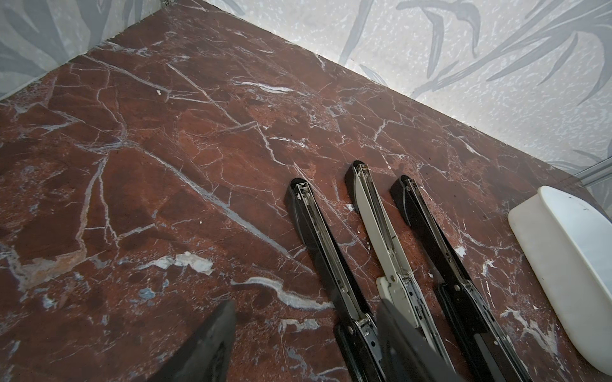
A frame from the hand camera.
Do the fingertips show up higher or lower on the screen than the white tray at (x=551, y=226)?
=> lower
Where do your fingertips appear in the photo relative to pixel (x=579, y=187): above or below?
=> below
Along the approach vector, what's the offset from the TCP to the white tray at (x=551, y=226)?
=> 19.1 cm
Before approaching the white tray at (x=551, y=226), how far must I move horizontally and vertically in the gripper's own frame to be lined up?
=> right 36.3 cm / down 9.6 cm
